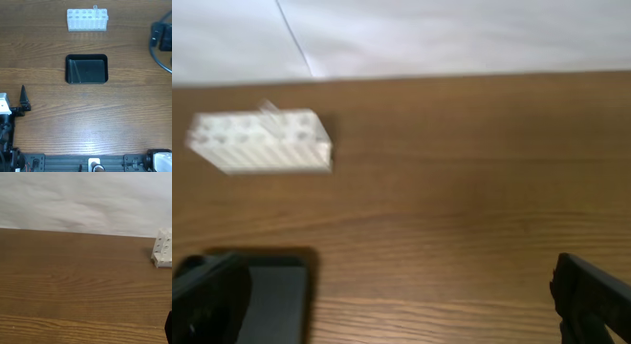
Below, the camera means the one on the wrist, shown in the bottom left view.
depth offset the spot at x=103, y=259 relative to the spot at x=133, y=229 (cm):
-13.2
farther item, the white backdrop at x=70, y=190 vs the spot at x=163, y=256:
white backdrop at x=70, y=190
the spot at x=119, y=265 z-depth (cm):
47.2
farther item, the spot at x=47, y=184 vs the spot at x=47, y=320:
spot at x=47, y=184
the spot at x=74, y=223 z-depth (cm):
62.2
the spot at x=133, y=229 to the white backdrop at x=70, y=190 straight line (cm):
25.4
